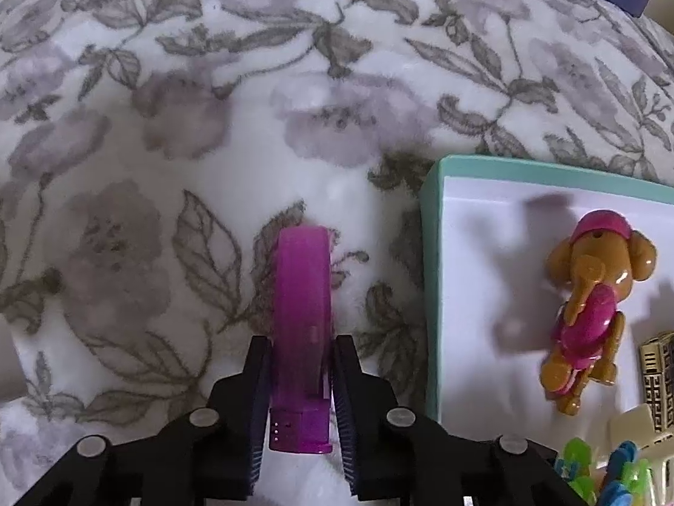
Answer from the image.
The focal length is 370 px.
[INFO] measured depth of the tray: 14.6 cm
[INFO] breadth of the purple clip: 1.9 cm
[INFO] nearest to cam (the bedspread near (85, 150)|the purple clip): the purple clip
